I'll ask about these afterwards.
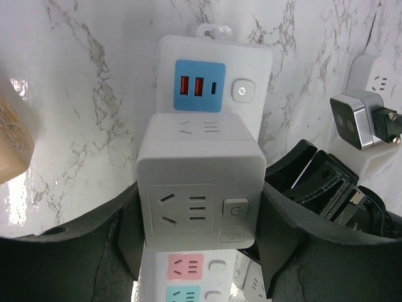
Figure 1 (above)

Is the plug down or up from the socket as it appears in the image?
up
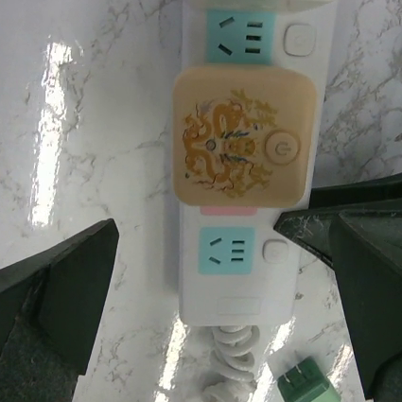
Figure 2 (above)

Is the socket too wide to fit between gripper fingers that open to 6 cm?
nope
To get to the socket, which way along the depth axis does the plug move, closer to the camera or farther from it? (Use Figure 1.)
farther
